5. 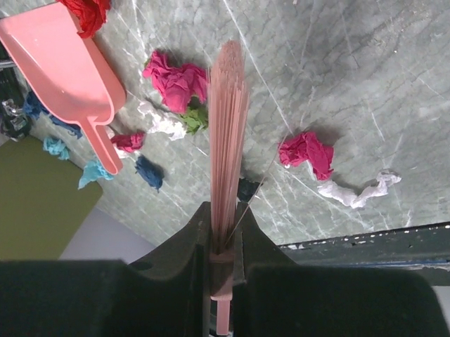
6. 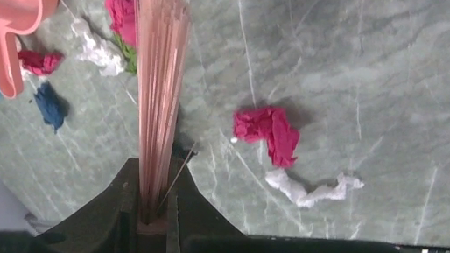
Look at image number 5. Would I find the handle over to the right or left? left
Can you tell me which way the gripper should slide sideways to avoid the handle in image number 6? right
